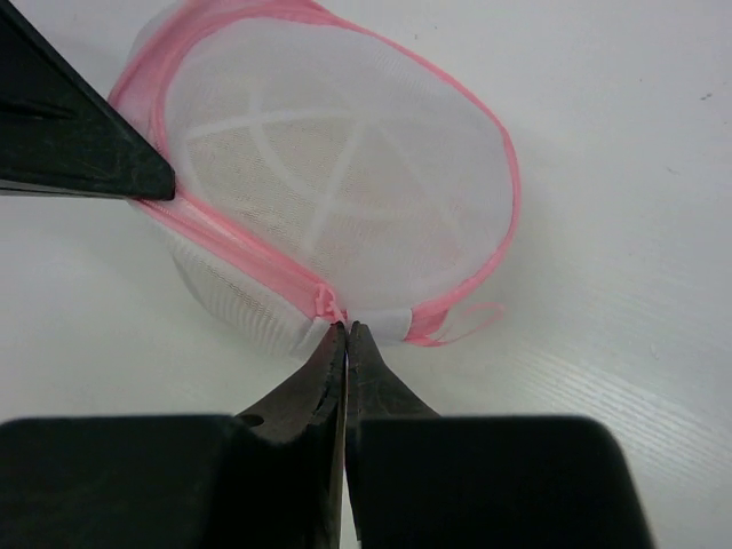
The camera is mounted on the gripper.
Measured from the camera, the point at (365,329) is 13.7 cm away.
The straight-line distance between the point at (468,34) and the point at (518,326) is 19.5 cm.
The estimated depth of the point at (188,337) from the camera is 29.5 cm.
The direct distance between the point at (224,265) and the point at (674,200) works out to 24.5 cm.
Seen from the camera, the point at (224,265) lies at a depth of 16.3 cm.
